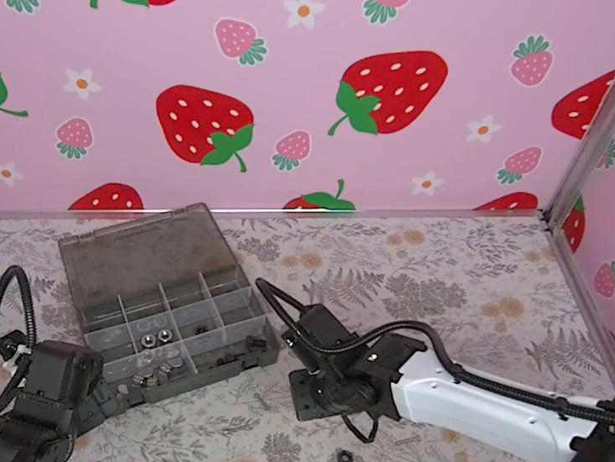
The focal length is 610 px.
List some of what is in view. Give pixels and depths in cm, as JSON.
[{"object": "silver wing nut", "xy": [146, 380], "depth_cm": 98.2}, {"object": "clear plastic organizer box", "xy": [170, 306], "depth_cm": 102.2}]
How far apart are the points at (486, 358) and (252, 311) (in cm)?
40.0
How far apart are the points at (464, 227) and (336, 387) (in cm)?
66.3
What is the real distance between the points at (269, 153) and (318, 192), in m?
0.138
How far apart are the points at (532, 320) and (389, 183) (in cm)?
36.6
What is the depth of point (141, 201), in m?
1.253
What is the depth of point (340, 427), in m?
0.950
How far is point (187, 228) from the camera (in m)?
1.218
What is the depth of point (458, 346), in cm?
105.0
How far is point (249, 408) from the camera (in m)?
0.968
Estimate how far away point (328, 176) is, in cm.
119.3
